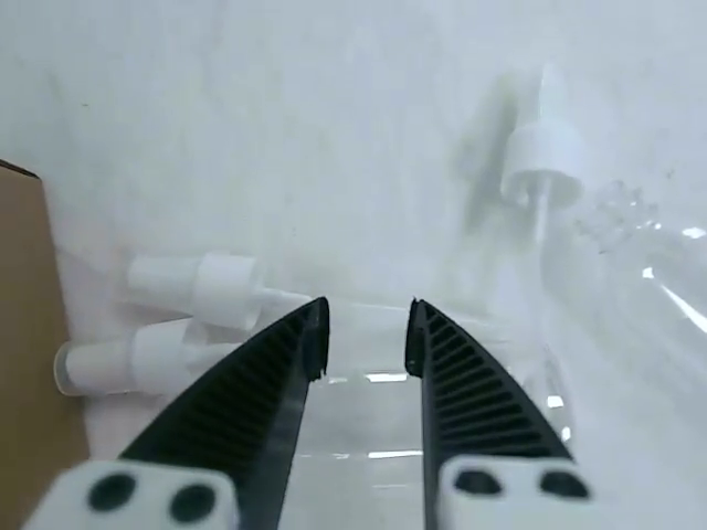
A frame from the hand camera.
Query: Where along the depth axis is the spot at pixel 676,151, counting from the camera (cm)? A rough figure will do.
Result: Its depth is about 18 cm.
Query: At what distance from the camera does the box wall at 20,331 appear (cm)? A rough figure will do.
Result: The camera is 15 cm from the box wall at 20,331.
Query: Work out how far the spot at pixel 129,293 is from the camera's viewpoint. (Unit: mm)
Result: 170 mm from the camera.
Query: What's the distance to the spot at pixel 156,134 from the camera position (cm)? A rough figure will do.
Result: About 18 cm.
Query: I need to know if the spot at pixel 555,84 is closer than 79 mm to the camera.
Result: Nope
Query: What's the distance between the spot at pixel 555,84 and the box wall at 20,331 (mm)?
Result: About 194 mm.
